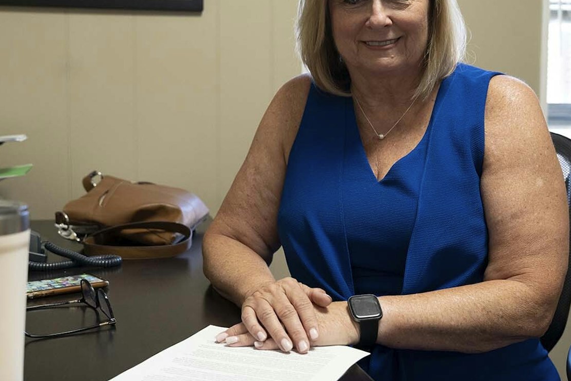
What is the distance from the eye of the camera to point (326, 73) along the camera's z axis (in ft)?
4.90

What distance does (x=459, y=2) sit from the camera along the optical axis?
237 centimetres

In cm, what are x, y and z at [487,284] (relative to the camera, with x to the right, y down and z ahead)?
(33, 15, 114)

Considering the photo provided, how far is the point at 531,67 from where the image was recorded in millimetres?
2440

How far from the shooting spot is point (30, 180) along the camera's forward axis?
213 centimetres

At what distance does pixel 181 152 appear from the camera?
2.22 metres

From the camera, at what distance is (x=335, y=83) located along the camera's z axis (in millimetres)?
1485

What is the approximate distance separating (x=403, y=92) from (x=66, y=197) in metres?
1.21

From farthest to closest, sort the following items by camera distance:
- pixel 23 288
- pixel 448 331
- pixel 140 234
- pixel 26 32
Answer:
pixel 26 32 > pixel 140 234 > pixel 448 331 > pixel 23 288

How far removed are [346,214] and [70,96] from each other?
121 centimetres

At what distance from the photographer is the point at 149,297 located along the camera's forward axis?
3.84ft

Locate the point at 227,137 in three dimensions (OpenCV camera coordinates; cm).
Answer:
(-19, -17, 225)

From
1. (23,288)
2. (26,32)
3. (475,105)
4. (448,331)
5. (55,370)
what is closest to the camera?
(23,288)

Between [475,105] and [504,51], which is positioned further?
[504,51]

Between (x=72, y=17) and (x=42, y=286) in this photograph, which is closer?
(x=42, y=286)

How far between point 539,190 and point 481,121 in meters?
0.17

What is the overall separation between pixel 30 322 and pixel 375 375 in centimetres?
54

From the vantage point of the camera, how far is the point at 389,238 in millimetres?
1243

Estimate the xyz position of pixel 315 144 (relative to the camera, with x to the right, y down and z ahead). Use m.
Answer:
(0.06, -0.09, 1.38)

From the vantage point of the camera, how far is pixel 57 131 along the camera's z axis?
6.98ft

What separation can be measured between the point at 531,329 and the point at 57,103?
5.12ft

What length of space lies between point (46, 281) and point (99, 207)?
1.80 feet
